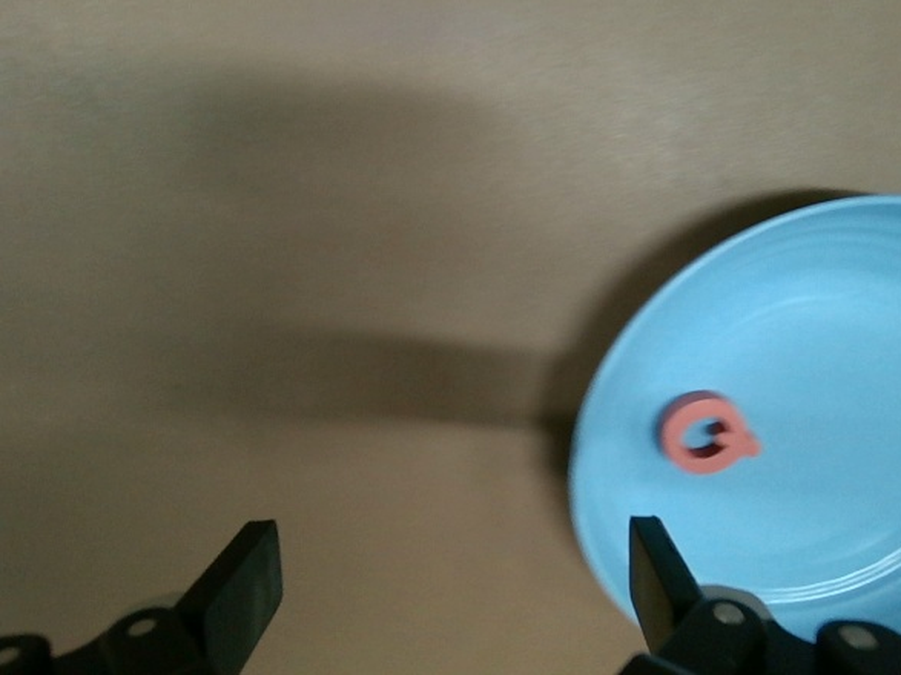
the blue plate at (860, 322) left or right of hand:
right
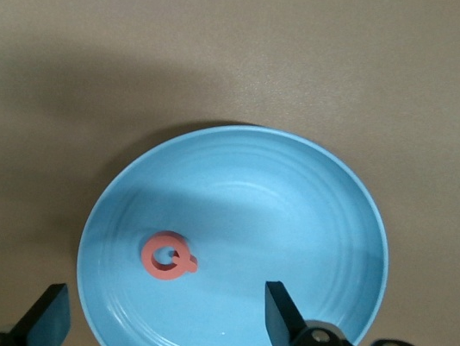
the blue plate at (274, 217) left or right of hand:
right
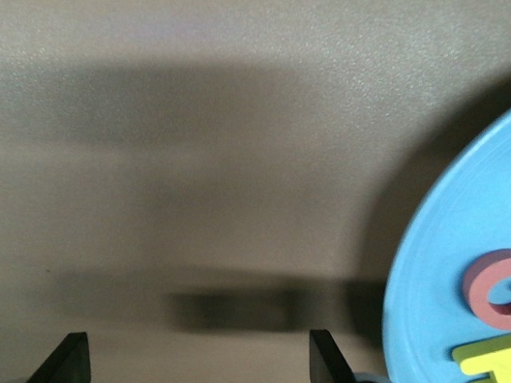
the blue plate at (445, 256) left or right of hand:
right
